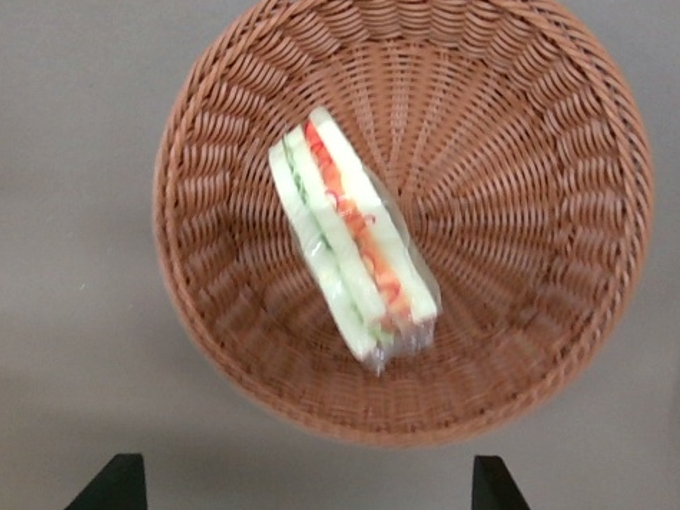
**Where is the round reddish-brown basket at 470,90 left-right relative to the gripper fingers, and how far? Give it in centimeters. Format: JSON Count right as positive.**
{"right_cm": 8.4}

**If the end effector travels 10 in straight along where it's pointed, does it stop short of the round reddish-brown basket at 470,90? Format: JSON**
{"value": false}

